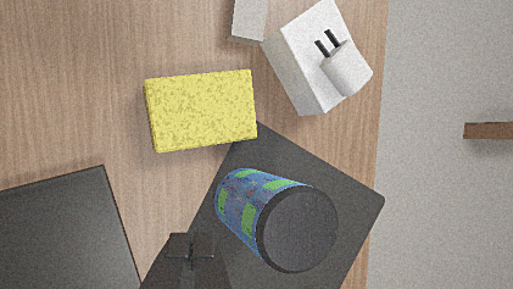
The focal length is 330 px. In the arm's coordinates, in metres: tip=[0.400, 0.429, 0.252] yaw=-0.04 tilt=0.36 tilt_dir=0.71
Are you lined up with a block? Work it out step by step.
Block: pixel (247, 11)
Going straight down, the gripper lands at: (155, 178)
Gap right in the image: about 0.087 m
Gap up in the image: about 0.153 m
Image right, in the arm's axes = (cos(yaw), sin(yaw)) = (cos(-0.04), sin(-0.04)) = (0.999, -0.040)
Image up, in the arm's axes = (-sin(yaw), cos(yaw)) = (0.040, 0.999)
Move = gap right * image right + gap up * image up = 0.087 * (0.999, -0.040) + 0.153 * (0.040, 0.999) = (0.093, 0.149) m
New position = tip + move = (0.400, 0.429) + (0.093, 0.149) = (0.493, 0.578) m
Length of the move = sqrt(0.093^2 + 0.149^2) = 0.176 m
Lined up (within 0.02 m)? 0.176 >= 0.02, so no
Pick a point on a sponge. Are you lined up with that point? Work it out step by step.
Sponge: pixel (200, 110)
Going straight down, the gripper lands at: (155, 178)
Gap right in the image: about 0.038 m
Gap up in the image: about 0.064 m
Image right, in the arm's axes = (cos(yaw), sin(yaw)) = (cos(-0.04), sin(-0.04)) = (0.999, -0.040)
Image up, in the arm's axes = (-sin(yaw), cos(yaw)) = (0.040, 0.999)
Move = gap right * image right + gap up * image up = 0.038 * (0.999, -0.040) + 0.064 * (0.040, 0.999) = (0.041, 0.062) m
New position = tip + move = (0.400, 0.429) + (0.041, 0.062) = (0.441, 0.491) m
Length of the move = sqrt(0.041^2 + 0.062^2) = 0.074 m
Lined up (within 0.02 m)? 0.074 >= 0.02, so no
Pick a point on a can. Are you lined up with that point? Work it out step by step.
Can: pixel (278, 218)
Going straight down, the gripper lands at: (155, 178)
Gap right in the image: about 0.073 m
Gap up in the image: about -0.013 m
Image right, in the arm's axes = (cos(yaw), sin(yaw)) = (cos(-0.04), sin(-0.04)) = (0.999, -0.040)
Image up, in the arm's axes = (-sin(yaw), cos(yaw)) = (0.040, 0.999)
Move = gap right * image right + gap up * image up = 0.073 * (0.999, -0.040) + (-0.013) * (0.040, 0.999) = (0.072, -0.016) m
New position = tip + move = (0.400, 0.429) + (0.072, -0.016) = (0.472, 0.413) m
Length of the move = sqrt(0.072^2 + (-0.016)^2) = 0.074 m
Lined up (within 0.02 m)? 0.074 >= 0.02, so no
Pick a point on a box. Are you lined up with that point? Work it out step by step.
Box: pixel (305, 56)
Going straight down, the gripper lands at: (155, 178)
Gap right in the image: about 0.131 m
Gap up in the image: about 0.110 m
Image right, in the arm's axes = (cos(yaw), sin(yaw)) = (cos(-0.04), sin(-0.04)) = (0.999, -0.040)
Image up, in the arm's axes = (-sin(yaw), cos(yaw)) = (0.040, 0.999)
Move = gap right * image right + gap up * image up = 0.131 * (0.999, -0.040) + 0.110 * (0.040, 0.999) = (0.135, 0.105) m
New position = tip + move = (0.400, 0.429) + (0.135, 0.105) = (0.535, 0.534) m
Length of the move = sqrt(0.135^2 + 0.105^2) = 0.171 m
Lined up (within 0.02 m)? 0.171 >= 0.02, so no
